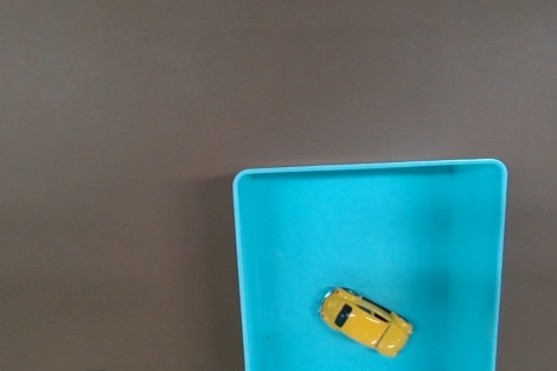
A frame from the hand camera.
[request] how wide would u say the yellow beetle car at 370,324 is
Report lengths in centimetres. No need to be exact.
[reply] 5 cm.
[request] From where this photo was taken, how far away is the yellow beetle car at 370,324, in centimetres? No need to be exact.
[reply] 50 cm.
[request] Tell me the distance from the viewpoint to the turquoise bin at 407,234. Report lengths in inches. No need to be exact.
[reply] 20 in.
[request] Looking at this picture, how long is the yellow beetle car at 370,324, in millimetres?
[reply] 101 mm.
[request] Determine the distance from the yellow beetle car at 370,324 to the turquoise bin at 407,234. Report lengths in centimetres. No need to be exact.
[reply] 11 cm.
